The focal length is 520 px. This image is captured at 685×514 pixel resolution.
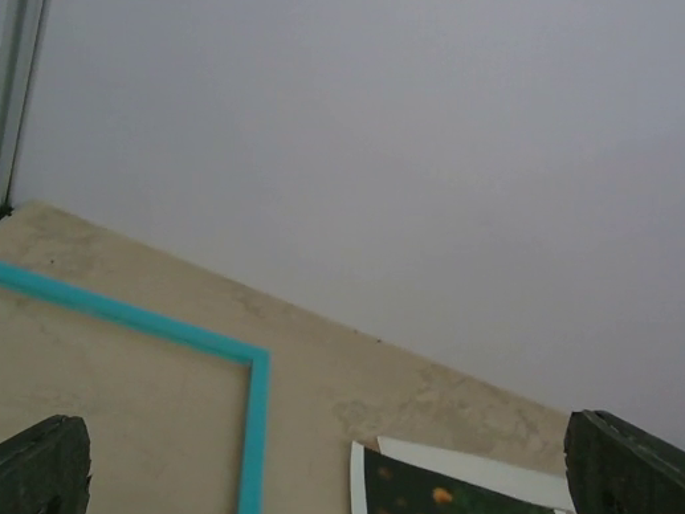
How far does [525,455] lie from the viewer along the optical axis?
0.717 meters

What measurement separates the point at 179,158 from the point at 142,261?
0.145 metres

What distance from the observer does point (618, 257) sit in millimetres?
715

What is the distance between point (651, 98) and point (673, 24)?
0.256ft

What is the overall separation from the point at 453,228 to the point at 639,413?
1.606 ft

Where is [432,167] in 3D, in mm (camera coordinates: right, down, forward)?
(111, -111, 649)

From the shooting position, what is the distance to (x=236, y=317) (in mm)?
665

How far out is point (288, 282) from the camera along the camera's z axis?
2.418ft

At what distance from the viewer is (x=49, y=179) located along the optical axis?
25.83 inches

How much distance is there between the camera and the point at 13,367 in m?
0.457

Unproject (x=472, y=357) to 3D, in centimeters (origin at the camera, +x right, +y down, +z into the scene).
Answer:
(20.0, 15.5, 80.7)

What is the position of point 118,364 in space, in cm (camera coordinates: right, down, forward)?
(-22.8, 11.0, 51.6)

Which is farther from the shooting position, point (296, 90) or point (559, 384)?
point (559, 384)

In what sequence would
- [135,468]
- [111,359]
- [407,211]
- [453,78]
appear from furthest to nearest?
[407,211]
[453,78]
[111,359]
[135,468]

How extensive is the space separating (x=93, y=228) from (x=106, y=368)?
24.7 cm

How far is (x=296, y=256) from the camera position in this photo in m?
0.715

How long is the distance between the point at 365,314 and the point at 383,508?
298mm

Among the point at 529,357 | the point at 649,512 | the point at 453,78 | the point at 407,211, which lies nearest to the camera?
the point at 649,512

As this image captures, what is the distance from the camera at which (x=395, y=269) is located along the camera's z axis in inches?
28.60

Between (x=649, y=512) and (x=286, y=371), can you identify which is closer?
(x=649, y=512)

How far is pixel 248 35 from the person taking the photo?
22.40 inches

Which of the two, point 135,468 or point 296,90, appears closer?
point 135,468

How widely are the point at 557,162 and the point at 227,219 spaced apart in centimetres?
42.4
